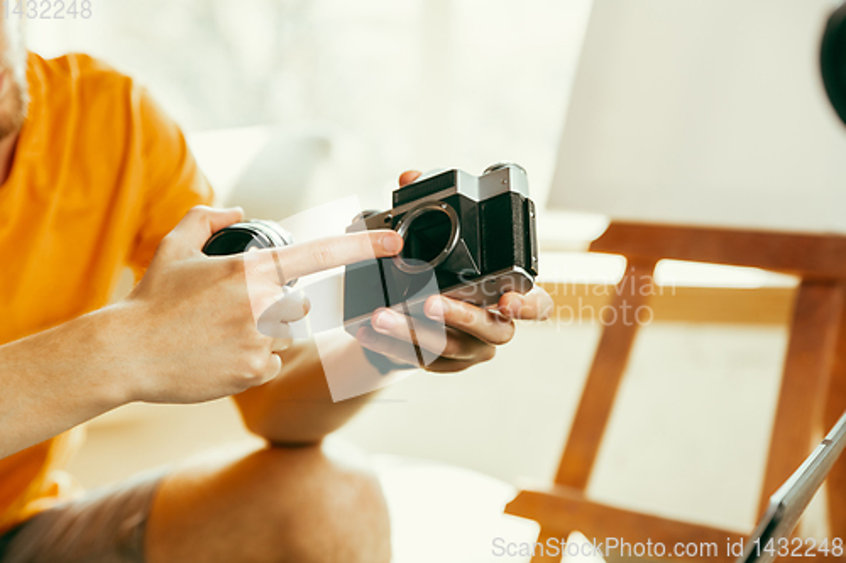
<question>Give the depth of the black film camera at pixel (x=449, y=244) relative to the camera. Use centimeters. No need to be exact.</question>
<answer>47 centimeters</answer>
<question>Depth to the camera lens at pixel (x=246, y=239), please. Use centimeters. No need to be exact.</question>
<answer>46 centimeters</answer>
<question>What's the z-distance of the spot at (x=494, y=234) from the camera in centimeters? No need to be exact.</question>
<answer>48 centimeters</answer>
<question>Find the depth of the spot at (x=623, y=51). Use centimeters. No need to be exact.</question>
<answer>71 centimeters</answer>
